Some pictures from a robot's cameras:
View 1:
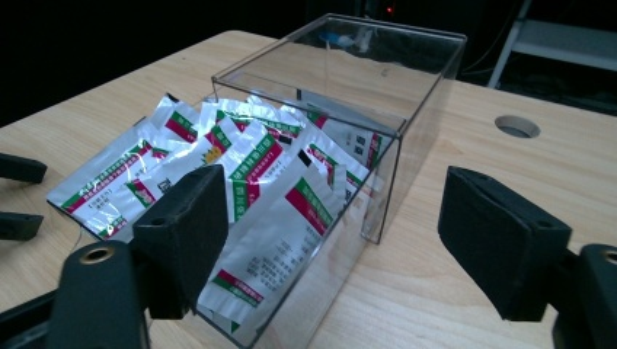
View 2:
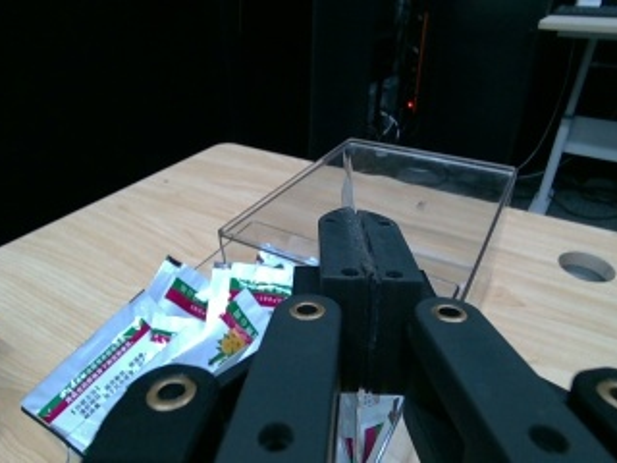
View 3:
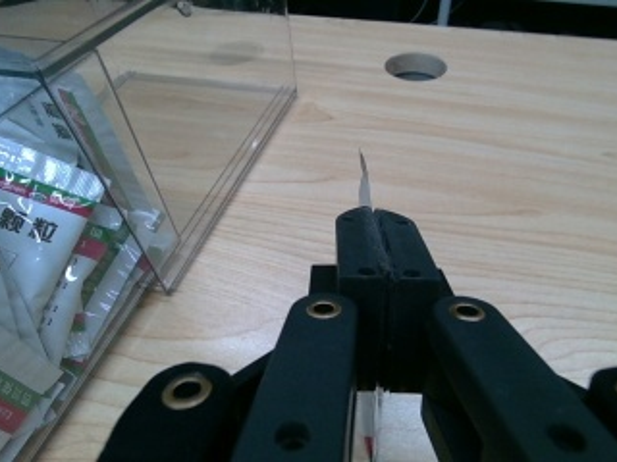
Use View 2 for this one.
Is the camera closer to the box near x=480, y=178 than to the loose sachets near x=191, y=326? No
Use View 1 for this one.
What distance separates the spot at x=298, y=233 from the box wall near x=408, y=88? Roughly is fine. Around 26 centimetres.
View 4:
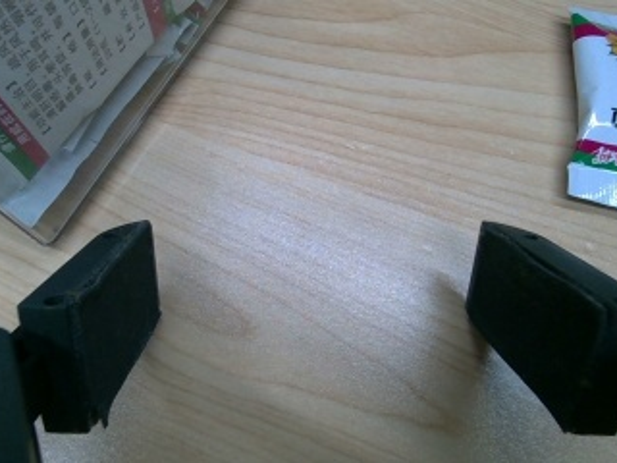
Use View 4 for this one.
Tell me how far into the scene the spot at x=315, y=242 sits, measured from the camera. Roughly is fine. It's about 11 centimetres away.
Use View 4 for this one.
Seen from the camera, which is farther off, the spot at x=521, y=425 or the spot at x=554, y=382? The spot at x=521, y=425 is further away.
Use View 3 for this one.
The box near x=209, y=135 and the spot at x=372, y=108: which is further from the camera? The spot at x=372, y=108, I'd say.
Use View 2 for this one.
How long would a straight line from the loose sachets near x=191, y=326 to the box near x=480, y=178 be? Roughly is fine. About 26 centimetres apart.
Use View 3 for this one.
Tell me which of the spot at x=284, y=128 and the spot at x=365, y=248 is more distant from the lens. The spot at x=284, y=128 is the more distant one.
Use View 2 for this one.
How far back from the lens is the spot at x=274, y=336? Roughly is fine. I'd say 7 centimetres.
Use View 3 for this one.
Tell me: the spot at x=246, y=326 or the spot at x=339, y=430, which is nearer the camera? The spot at x=339, y=430 sits closer.
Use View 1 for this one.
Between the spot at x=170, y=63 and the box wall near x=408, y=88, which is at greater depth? It's the spot at x=170, y=63.
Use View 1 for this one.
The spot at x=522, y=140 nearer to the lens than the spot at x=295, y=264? No
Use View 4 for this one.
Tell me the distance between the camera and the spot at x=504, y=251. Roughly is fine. Somewhere near 8 centimetres.
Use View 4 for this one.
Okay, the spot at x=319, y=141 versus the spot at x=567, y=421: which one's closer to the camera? That's the spot at x=567, y=421.
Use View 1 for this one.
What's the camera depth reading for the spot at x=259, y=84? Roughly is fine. It's 25 centimetres away.
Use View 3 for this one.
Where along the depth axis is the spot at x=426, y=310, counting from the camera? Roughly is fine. Estimated at 8 centimetres.
